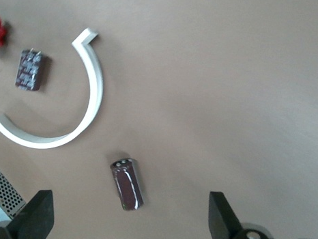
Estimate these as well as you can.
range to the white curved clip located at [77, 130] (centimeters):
33
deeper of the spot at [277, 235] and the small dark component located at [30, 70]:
spot at [277, 235]
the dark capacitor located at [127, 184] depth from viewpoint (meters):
0.34
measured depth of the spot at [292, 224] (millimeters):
360
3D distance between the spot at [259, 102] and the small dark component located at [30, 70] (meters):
0.28
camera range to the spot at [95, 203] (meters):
0.38
